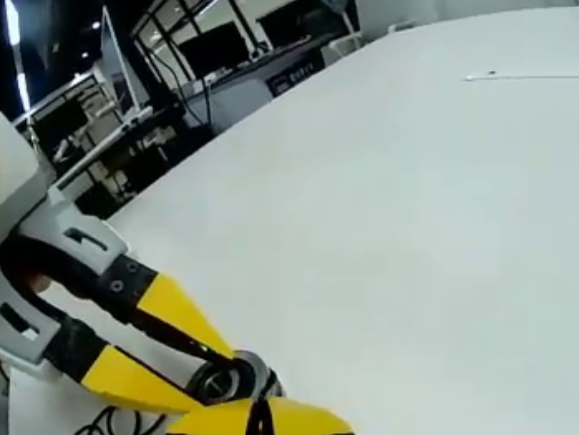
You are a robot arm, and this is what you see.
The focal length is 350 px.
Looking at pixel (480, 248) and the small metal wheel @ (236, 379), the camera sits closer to the small metal wheel @ (236, 379).
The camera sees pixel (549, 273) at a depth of 124 mm.
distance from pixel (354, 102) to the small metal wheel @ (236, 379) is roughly 416 mm
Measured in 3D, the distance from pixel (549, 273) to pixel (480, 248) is 41 mm.
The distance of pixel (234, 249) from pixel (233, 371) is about 137 mm.
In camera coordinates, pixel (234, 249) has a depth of 266 mm.
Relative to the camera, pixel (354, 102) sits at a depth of 464 mm.
